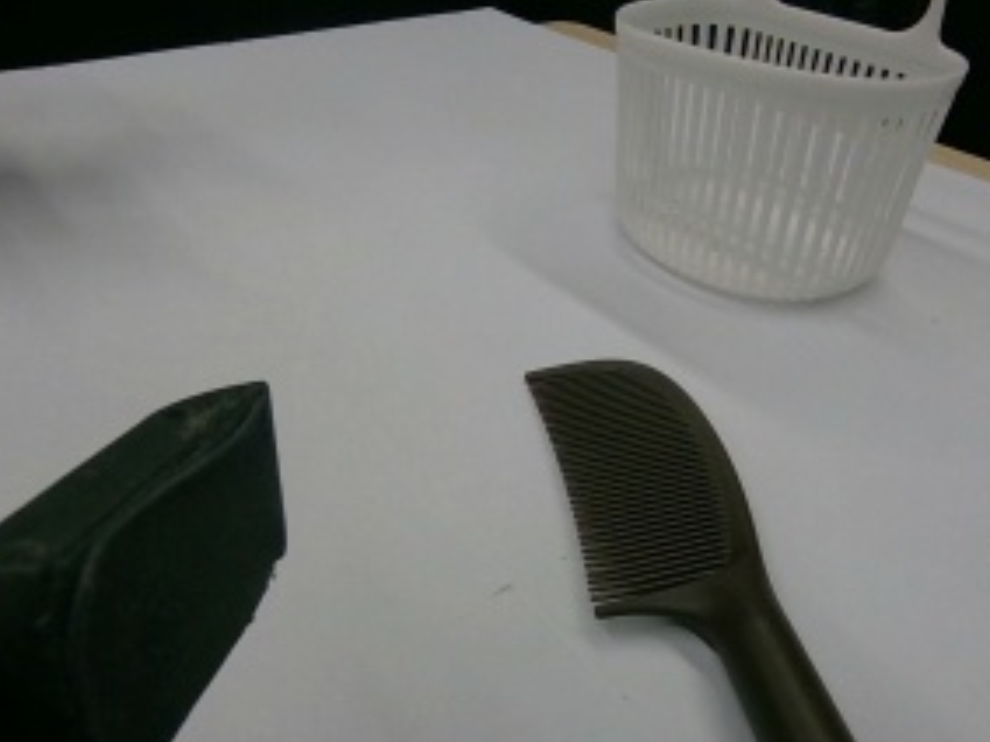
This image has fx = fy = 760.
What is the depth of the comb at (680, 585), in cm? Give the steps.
Physical span ≈ 4.2 cm
Edge pixels: (609, 618), (756, 552)
Span in the image = √((756 - 609)² + (618 - 552)²) = 161 px
Depth = focal length · physical span / span in the image = 760 · 4.2 / 161 = 19.8 cm
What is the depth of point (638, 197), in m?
0.328
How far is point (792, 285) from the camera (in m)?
0.306
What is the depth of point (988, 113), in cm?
169.0
